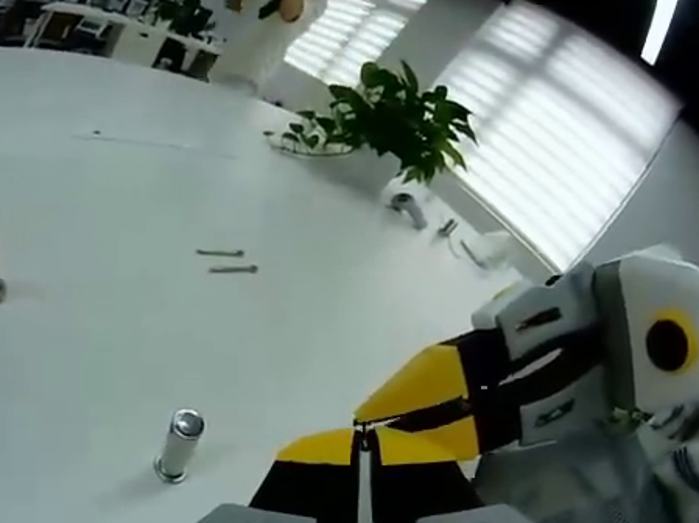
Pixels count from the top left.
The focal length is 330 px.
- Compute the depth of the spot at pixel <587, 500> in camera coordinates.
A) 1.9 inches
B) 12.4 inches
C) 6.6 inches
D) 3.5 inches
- C) 6.6 inches
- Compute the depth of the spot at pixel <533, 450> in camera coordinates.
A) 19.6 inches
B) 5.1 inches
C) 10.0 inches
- C) 10.0 inches
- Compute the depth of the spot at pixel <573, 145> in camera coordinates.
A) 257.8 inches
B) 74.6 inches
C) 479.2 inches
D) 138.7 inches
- B) 74.6 inches
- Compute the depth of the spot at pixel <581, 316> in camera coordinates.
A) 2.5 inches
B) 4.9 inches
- B) 4.9 inches
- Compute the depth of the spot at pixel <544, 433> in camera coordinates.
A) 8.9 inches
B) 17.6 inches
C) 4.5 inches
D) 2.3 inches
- C) 4.5 inches
